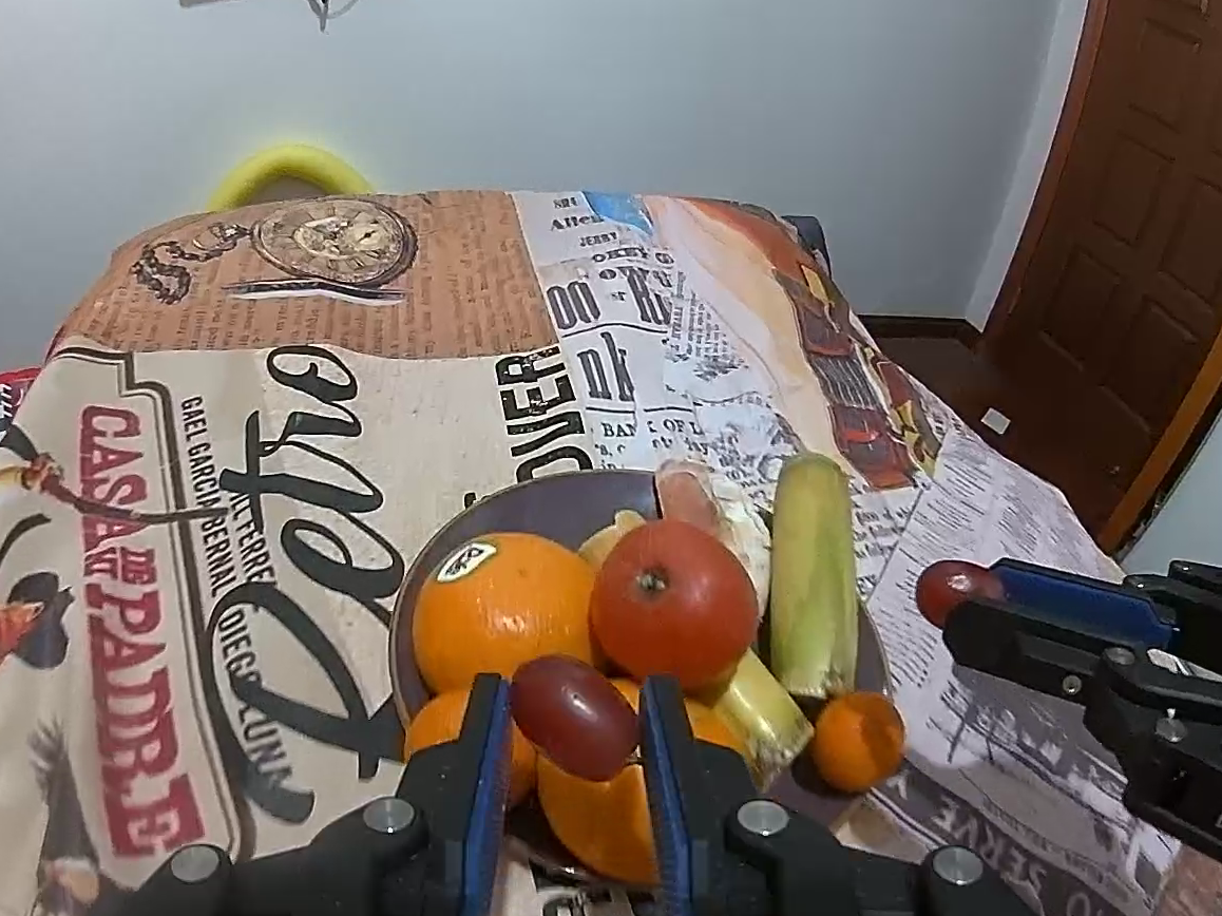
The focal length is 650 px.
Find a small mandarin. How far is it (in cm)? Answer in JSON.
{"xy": [861, 741], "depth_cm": 19.0}
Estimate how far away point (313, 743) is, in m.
0.203
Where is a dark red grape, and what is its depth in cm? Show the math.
Pixel: (567, 718)
Opposite edges: (522, 665), (623, 766)
Size in the image = sqrt((623 - 522)^2 + (766 - 665)^2) = 143 px
Real size: about 2.7 cm
Distance = focal length * real size / size in the image = 650 * 2.7 / 143 = 12.3 cm
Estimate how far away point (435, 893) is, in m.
0.068
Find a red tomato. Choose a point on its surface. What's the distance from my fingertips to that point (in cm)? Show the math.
Where the fingertips would meet: at (578, 697), depth: about 13.1 cm
Red tomato: at (672, 597), depth: about 17.3 cm
Forward = object depth - fingertip depth = 17.3 - 13.1 = 4.2 cm
Right of the fingertips: about 2.5 cm
Down from the fingertips: about -1.6 cm
Distance = sqrt(forward^2 + right^2 + down^2) = sqrt(4.2^2 + 2.5^2 + (-1.6)^2) = 5.1 cm
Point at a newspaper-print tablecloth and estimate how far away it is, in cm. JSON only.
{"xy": [155, 503], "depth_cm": 27.6}
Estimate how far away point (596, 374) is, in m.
0.375
